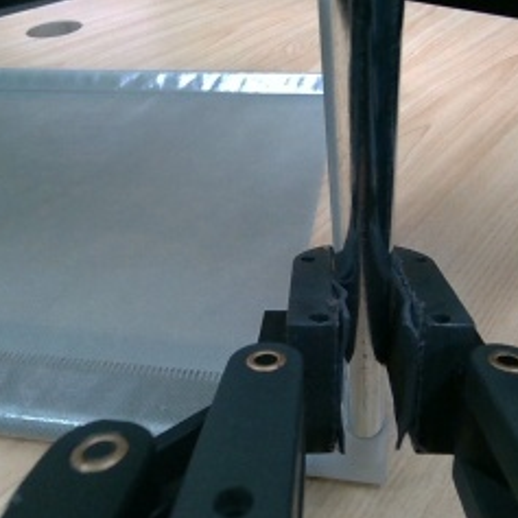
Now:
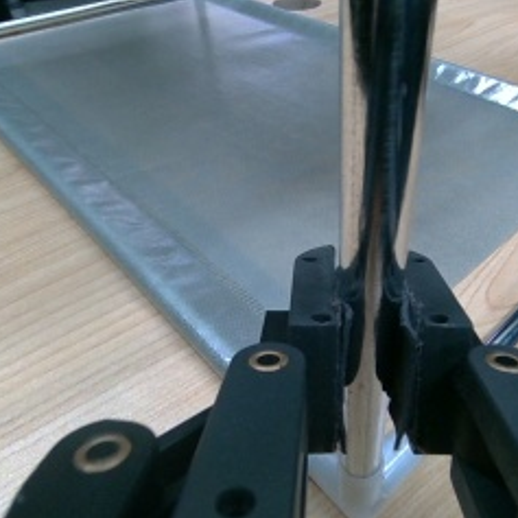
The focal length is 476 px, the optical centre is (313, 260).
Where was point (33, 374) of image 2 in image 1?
out of view
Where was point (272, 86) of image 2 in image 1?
out of view
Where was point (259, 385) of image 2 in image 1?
on the gripper
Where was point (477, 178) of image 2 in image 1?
[179, 201]
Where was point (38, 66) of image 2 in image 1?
out of view
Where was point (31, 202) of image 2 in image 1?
out of view
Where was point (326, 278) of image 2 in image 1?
on the gripper
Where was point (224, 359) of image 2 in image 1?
out of view
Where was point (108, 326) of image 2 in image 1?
out of view
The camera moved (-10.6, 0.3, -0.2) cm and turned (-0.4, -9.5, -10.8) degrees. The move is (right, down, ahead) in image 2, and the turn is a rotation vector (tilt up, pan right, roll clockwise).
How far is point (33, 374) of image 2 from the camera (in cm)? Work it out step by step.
Match in image 1: out of view, so can't triangulate
Depth ≈ 16.2 cm
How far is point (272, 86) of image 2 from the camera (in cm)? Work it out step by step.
Match in image 1: out of view, so can't triangulate
Depth ≈ 33.6 cm
